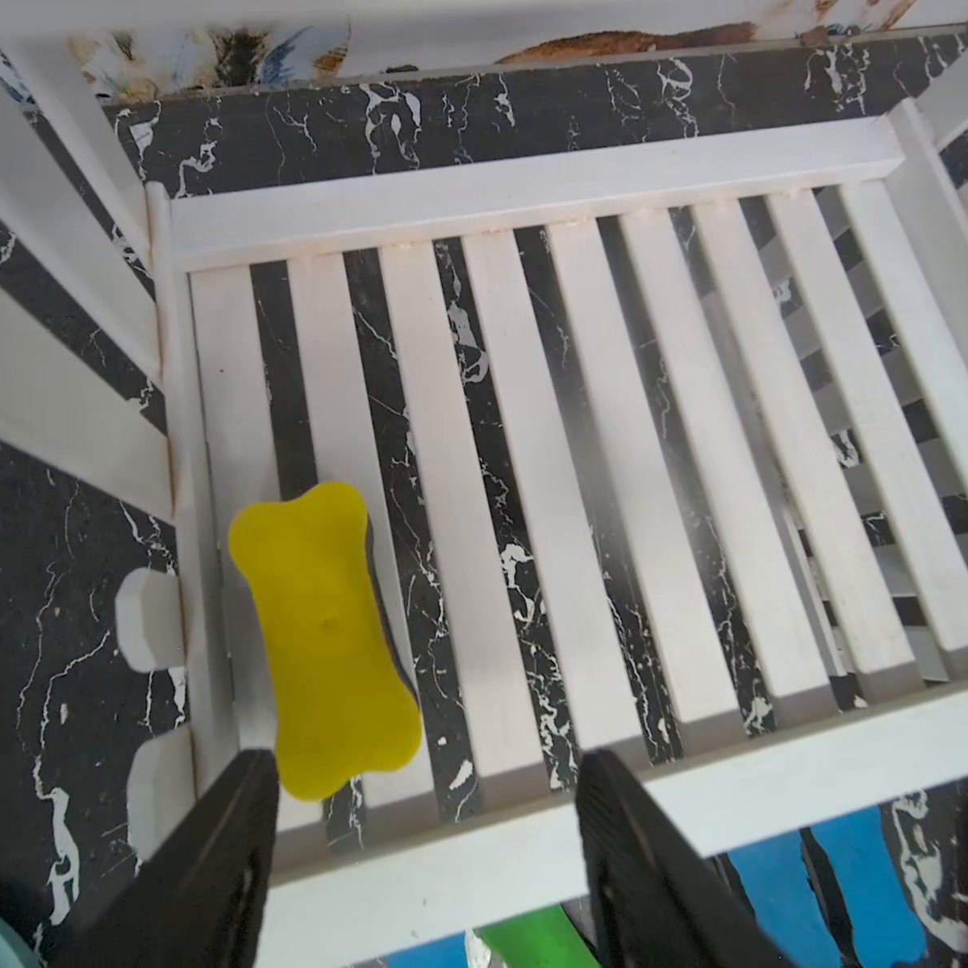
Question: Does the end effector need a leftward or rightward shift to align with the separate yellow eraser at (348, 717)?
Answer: Measured against the claw, the separate yellow eraser at (348, 717) lies left.

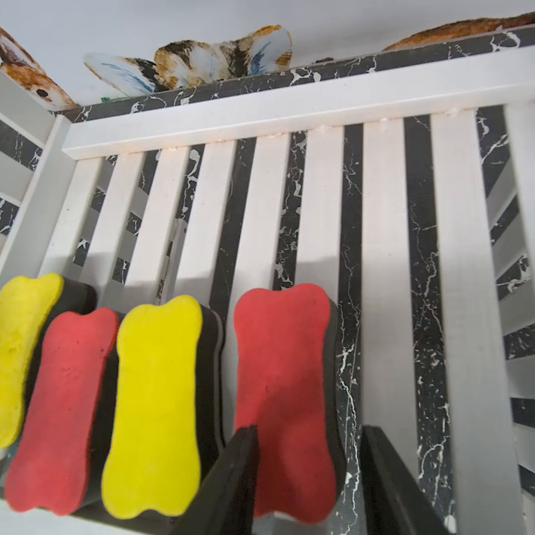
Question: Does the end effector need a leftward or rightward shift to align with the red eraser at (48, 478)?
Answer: Measured against the claw, the red eraser at (48, 478) lies left.

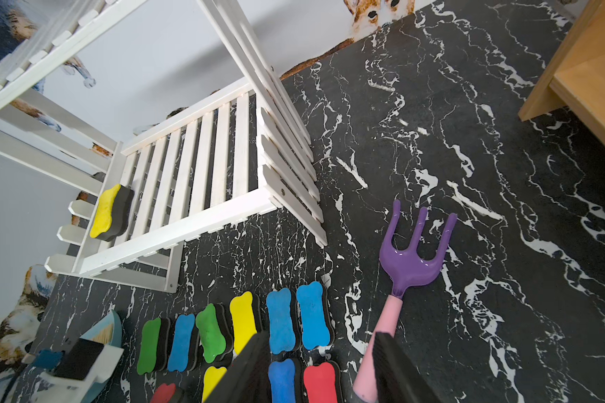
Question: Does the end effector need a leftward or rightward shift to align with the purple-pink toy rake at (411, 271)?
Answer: Measured against the claw, the purple-pink toy rake at (411, 271) lies right.

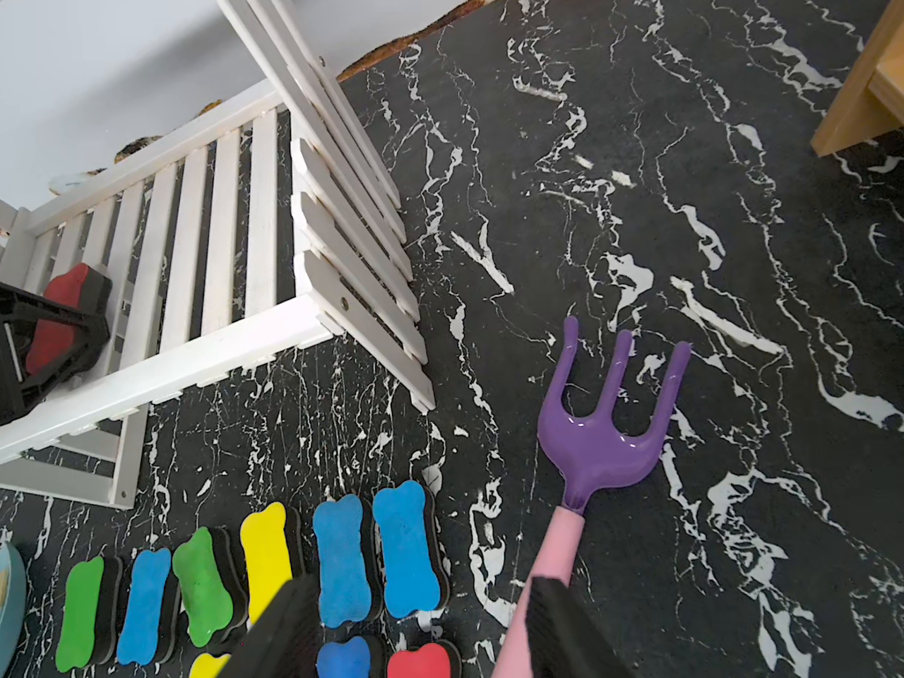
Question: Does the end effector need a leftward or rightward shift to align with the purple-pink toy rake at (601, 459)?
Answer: Measured against the claw, the purple-pink toy rake at (601, 459) lies right.

